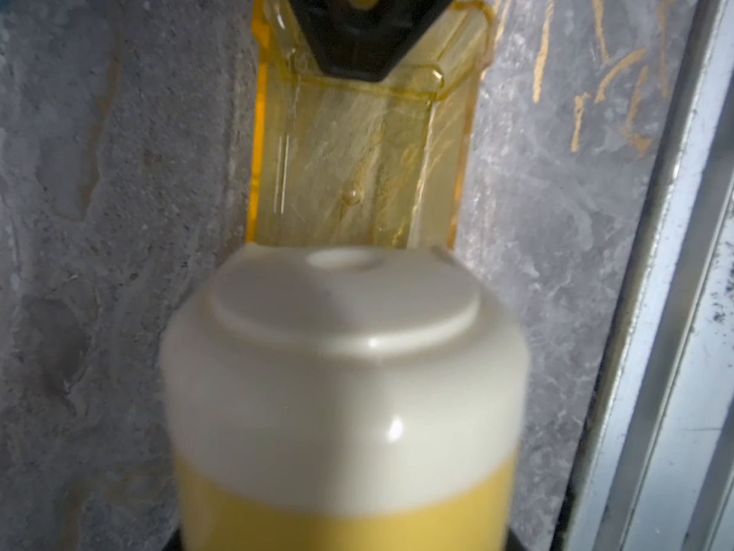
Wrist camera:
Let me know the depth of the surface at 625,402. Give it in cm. 13.6 cm
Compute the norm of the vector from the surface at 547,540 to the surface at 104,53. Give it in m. 0.199 m
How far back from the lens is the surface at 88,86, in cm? 10.3 cm
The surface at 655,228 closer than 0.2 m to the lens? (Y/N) Y
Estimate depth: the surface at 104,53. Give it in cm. 10.2 cm
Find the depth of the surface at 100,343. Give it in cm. 12.0 cm
